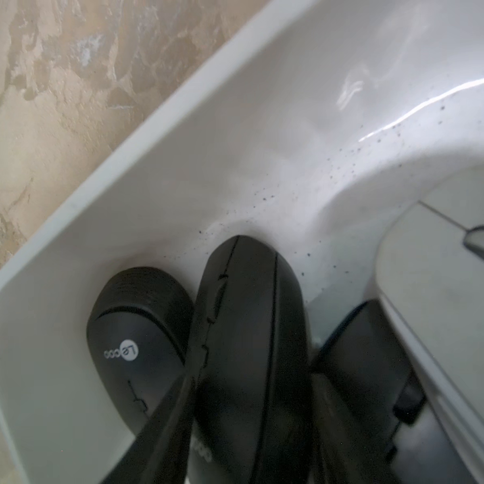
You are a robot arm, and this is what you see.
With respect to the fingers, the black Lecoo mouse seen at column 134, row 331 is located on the left.
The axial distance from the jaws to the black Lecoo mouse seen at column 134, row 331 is 0.022 meters.
